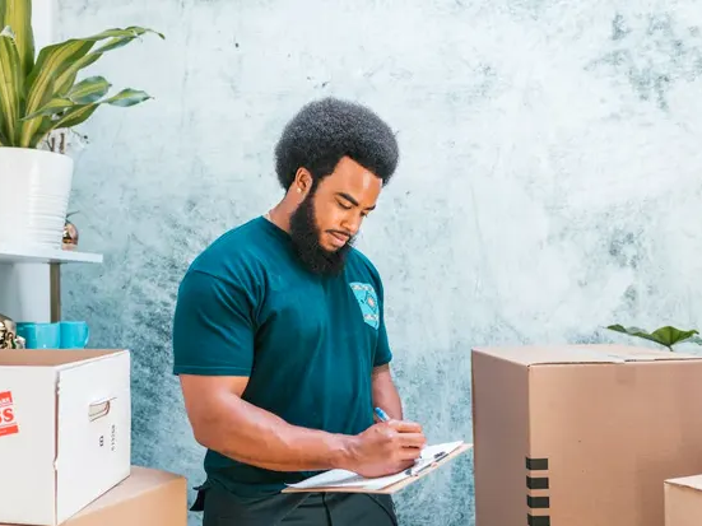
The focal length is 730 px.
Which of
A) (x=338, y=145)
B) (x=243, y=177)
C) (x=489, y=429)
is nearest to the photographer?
(x=338, y=145)

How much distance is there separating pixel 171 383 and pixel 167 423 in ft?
0.38

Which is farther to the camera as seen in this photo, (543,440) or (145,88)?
(145,88)

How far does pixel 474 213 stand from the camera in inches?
84.1

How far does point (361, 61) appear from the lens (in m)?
2.13

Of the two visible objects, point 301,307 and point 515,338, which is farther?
point 515,338

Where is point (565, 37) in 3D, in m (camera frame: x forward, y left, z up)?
(2.14, -0.61, 0.65)

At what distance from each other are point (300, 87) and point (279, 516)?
1.27 m

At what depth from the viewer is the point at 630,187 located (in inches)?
84.4

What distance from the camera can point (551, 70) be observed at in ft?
7.04

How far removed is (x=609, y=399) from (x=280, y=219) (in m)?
0.74

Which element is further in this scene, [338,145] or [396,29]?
[396,29]

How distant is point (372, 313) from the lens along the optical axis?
1.55 meters

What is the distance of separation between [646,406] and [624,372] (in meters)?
0.08

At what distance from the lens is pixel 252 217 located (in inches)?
83.6

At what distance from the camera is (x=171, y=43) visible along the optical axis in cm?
213

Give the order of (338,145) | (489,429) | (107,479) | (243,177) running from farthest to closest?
(243,177) → (489,429) → (338,145) → (107,479)

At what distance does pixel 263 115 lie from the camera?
2.12 meters

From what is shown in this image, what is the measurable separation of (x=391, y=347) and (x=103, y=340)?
844 mm

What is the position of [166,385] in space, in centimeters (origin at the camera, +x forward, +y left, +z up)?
(212, 54, -36)

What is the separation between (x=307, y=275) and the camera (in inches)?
56.2

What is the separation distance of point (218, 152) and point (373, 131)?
2.61 ft

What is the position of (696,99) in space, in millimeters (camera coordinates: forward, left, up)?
(2138, -972, 460)
